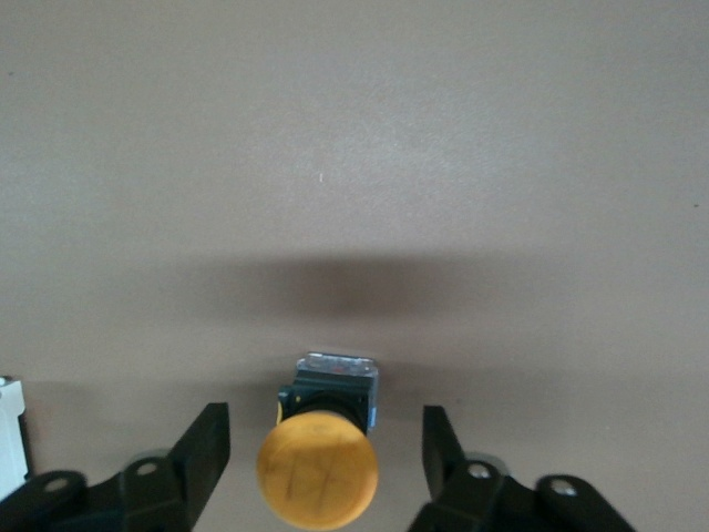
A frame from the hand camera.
For this image, determine the depth of the yellow button @ (x=317, y=468).
Answer:
Around 0.133 m.
For this image, determine the depth of the spot at pixel (x=382, y=223).
Answer:
Around 0.200 m.
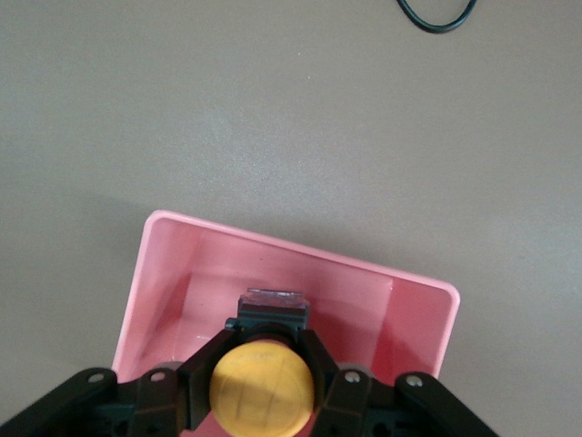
For this image, determine the depth of the pink box @ (x=300, y=250).
Answer:
Around 0.172 m.
For this image, determine the depth of the spot at pixel (x=525, y=262).
Answer:
Around 0.227 m.
